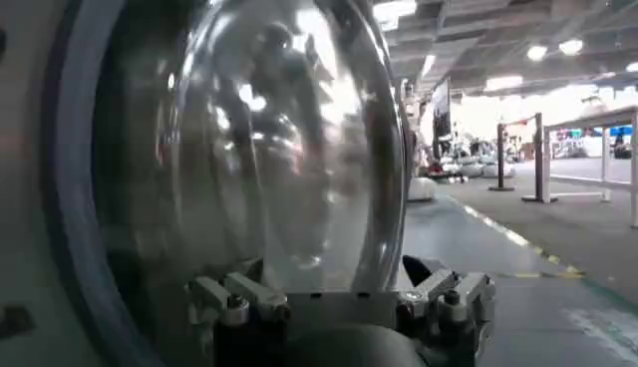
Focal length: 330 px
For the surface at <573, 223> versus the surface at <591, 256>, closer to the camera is the surface at <591, 256>.
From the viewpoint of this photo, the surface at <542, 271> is 1.63 meters away.
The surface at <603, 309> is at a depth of 1.18 meters.
